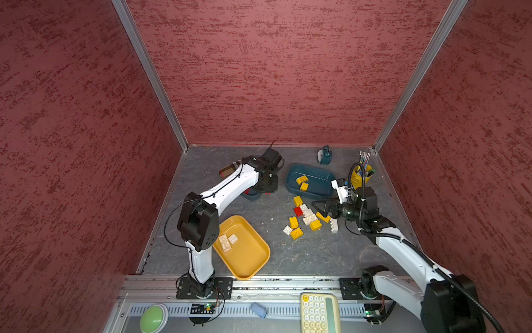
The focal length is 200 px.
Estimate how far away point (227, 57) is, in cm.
87.0
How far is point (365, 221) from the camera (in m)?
0.634
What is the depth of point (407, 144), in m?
1.019
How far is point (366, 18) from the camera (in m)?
0.763
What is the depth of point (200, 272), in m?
0.601
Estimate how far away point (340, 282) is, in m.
0.765
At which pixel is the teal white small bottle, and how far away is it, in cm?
(324, 155), 110.3 cm
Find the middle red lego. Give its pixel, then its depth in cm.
(298, 210), 96.4 cm
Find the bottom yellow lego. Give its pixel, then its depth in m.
(296, 234), 0.888 m
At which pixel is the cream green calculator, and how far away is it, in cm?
(320, 312), 68.7 cm
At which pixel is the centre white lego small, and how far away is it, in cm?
(287, 229), 89.7 cm
